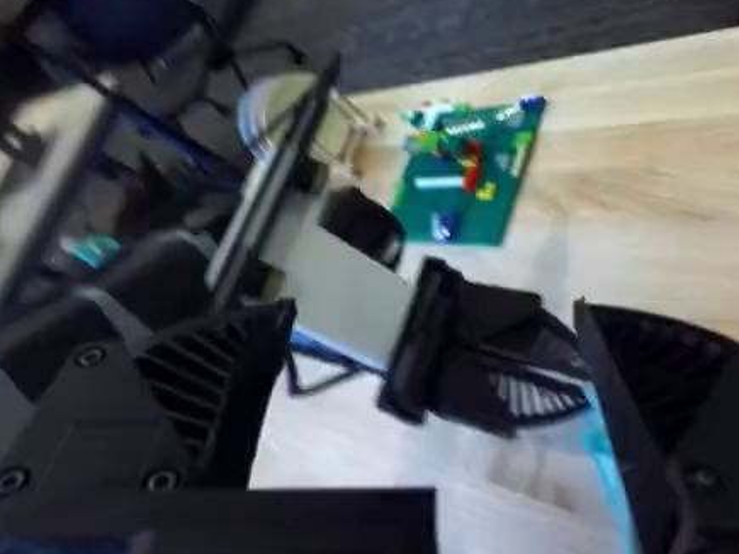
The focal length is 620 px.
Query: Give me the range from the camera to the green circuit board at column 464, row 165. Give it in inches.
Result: Looks like 23.9 in.
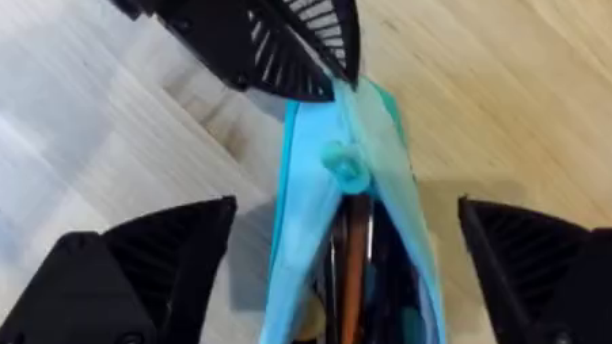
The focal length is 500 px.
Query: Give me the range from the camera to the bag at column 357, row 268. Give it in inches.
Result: Looks like 11.1 in.
